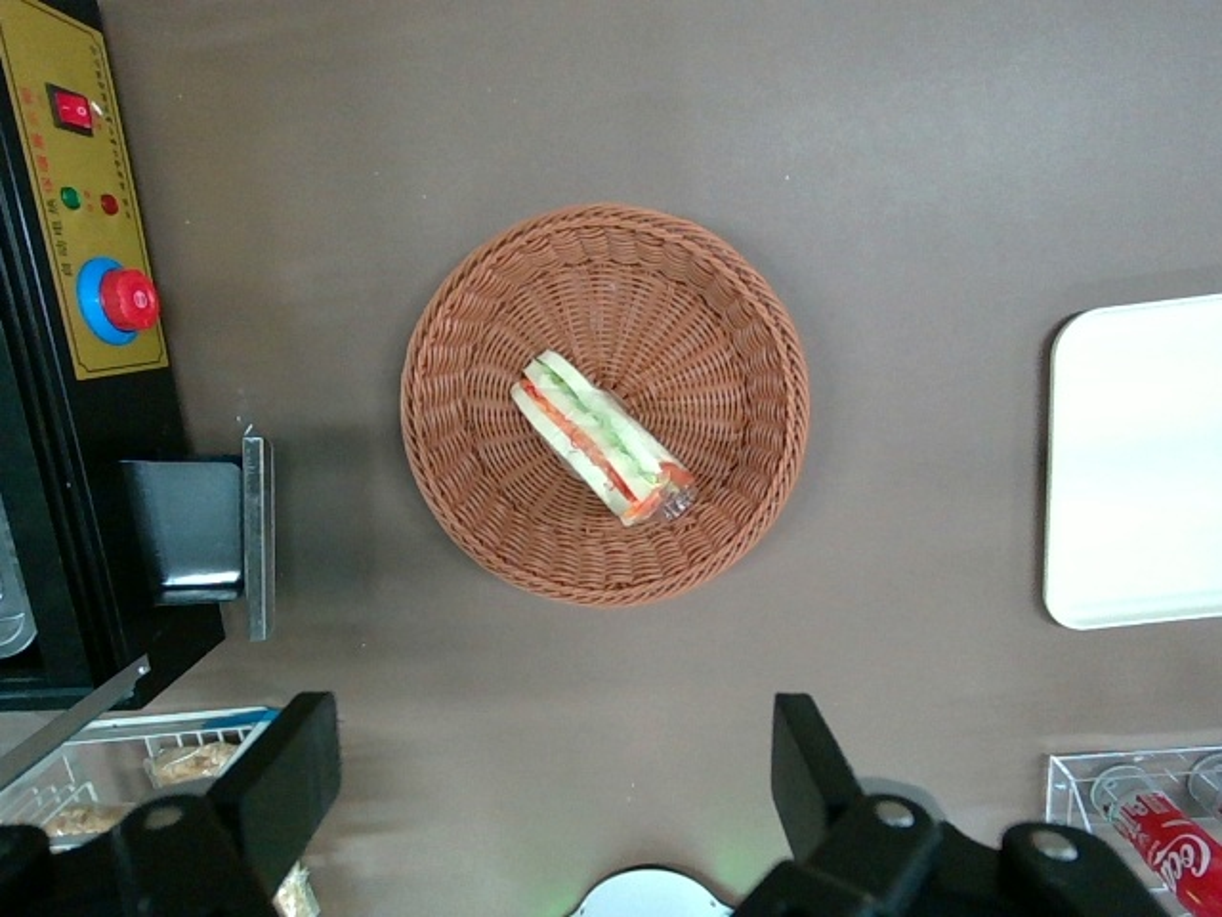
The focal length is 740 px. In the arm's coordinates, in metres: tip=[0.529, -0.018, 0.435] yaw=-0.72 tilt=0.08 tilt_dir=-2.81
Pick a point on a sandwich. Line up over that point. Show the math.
Sandwich: at (602, 440)
Spot straight below the gripper: (615, 424)
Gap right in the picture ≈ -0.009 m
Gap up in the picture ≈ -0.009 m
Picture right, in the arm's axes = (cos(yaw), sin(yaw)) = (cos(-0.72), sin(-0.72)) = (0.752, -0.659)
Picture up, in the arm's axes = (-sin(yaw), cos(yaw)) = (0.659, 0.752)
Move = gap right * picture right + gap up * picture up = -0.009 * (0.752, -0.659) + (-0.009) * (0.659, 0.752) = (-0.013, -0.001) m
Target = tip + move = (0.529, -0.018) + (-0.013, -0.001) = (0.516, -0.019) m
Distance to move = sqrt((-0.013)^2 + (-0.001)^2) = 0.013 m
Lined up before moving (within 0.02 m)? 0.013 < 0.02, so yes
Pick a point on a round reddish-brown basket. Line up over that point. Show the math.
Round reddish-brown basket: at (724, 325)
Spot straight below the gripper: (615, 424)
Gap right in the picture ≈ 0.079 m
Gap up in the picture ≈ 0.061 m
Picture right, in the arm's axes = (cos(yaw), sin(yaw)) = (cos(-0.72), sin(-0.72)) = (0.752, -0.659)
Picture up, in the arm's axes = (-sin(yaw), cos(yaw)) = (0.659, 0.752)
Move = gap right * picture right + gap up * picture up = 0.079 * (0.752, -0.659) + 0.061 * (0.659, 0.752) = (0.100, -0.006) m
Target = tip + move = (0.529, -0.018) + (0.100, -0.006) = (0.629, -0.024) m
Distance to move = sqrt(0.100^2 + (-0.006)^2) = 0.100 m
Lined up before moving (within 0.02 m)? 0.100 >= 0.02, so no
